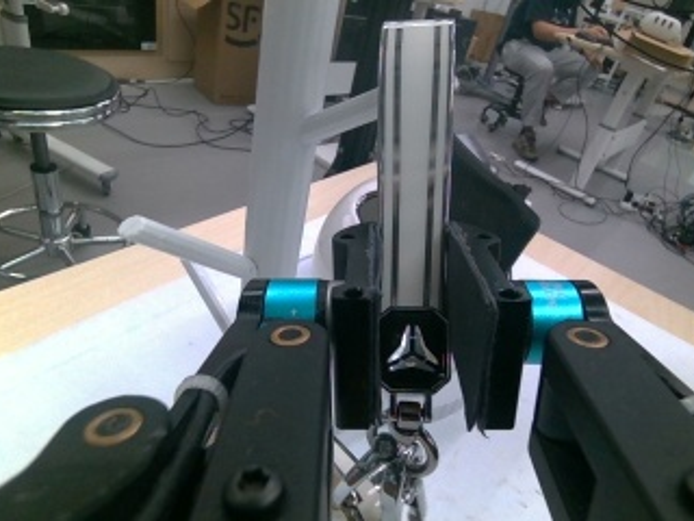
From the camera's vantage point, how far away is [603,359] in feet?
0.214

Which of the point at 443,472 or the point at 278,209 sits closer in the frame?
the point at 278,209

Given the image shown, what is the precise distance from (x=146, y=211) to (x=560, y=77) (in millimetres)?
2570

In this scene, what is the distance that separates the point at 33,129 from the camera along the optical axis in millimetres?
831

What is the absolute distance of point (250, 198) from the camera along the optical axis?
16.0 cm

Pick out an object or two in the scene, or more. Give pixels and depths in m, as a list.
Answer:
- keychain strap (415, 163): 0.106 m

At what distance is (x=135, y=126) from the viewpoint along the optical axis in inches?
77.01

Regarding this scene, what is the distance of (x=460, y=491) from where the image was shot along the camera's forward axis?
0.853 ft

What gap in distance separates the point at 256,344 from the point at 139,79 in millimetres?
2626

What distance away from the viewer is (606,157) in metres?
2.587

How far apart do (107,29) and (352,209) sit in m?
2.360

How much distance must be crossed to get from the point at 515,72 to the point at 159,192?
2257 millimetres

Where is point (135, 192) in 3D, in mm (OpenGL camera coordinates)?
(-686, 222, -1566)

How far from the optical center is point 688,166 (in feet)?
9.630

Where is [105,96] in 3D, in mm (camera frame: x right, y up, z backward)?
(-466, 316, -929)

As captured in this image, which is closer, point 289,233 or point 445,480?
point 289,233

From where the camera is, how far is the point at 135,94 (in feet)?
7.331

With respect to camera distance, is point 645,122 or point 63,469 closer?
point 63,469
